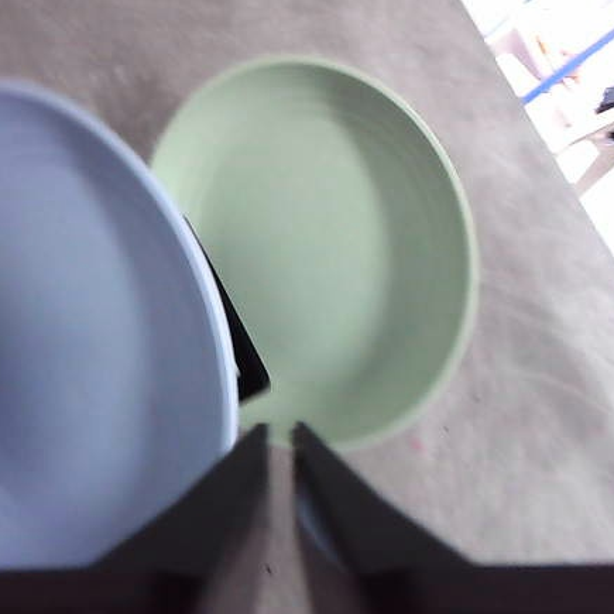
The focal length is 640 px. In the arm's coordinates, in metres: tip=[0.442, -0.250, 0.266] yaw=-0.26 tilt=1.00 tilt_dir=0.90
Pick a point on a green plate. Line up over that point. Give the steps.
Green plate: at (321, 199)
Spot straight below the gripper: (12, 595)
Offset right in the image: about 0.095 m
Offset up in the image: about 0.190 m
Image right, in the arm's axes = (cos(yaw), sin(yaw)) = (cos(-0.26), sin(-0.26)) = (0.966, -0.257)
Image up, in the arm's axes = (-sin(yaw), cos(yaw)) = (0.257, 0.966)
Move = offset right * image right + offset up * image up = 0.095 * (0.966, -0.257) + 0.190 * (0.257, 0.966) = (0.141, 0.159) m
Goal = tip + move = (0.442, -0.250) + (0.141, 0.159) = (0.583, -0.091) m
Length of the move = sqrt(0.141^2 + 0.159^2) = 0.213 m
Lined up to begin with (within 0.02 m)? 0.213 >= 0.02, so no
